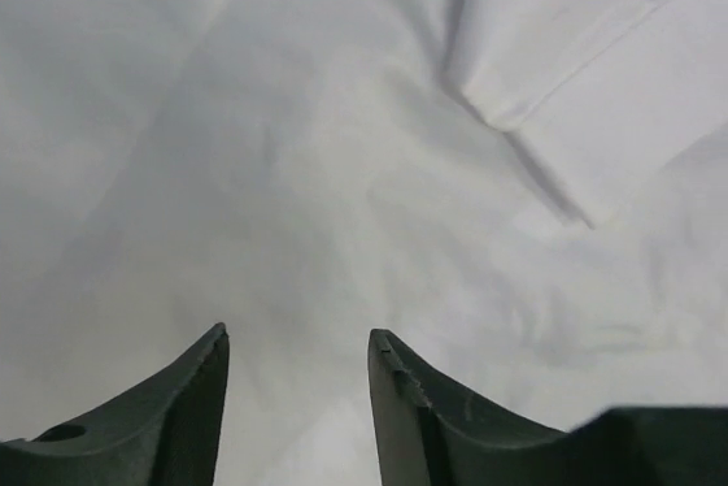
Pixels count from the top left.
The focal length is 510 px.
Check the distance from my fingertips to the white cloth at (x=152, y=148).
The white cloth at (x=152, y=148) sits 9.5 cm from the gripper's fingertips.
